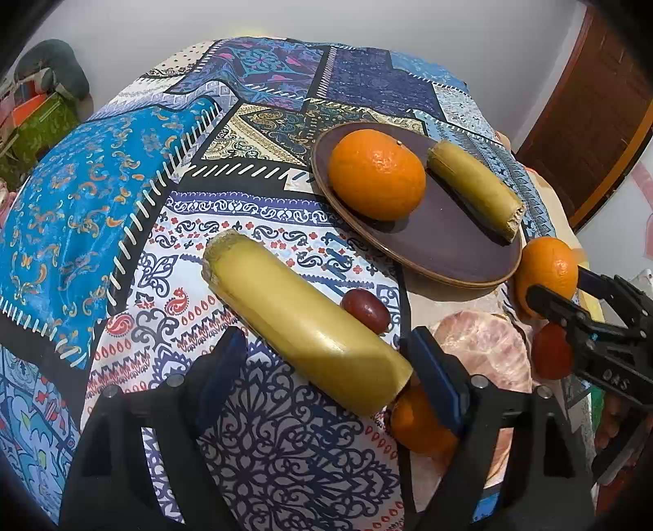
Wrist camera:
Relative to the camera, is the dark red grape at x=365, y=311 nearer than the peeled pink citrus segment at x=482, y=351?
No.
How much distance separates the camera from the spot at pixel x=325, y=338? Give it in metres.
Somewhere near 0.099 m.
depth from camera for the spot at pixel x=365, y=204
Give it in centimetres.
13.7 cm, roughly.
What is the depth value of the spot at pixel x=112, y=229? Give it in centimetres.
The spot at pixel x=112, y=229 sits about 12.8 cm away.
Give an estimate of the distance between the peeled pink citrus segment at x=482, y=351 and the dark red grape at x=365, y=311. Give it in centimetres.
Close to 5.9 cm.
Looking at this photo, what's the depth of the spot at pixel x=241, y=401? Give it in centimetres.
It's roughly 10.0 cm from the lens.
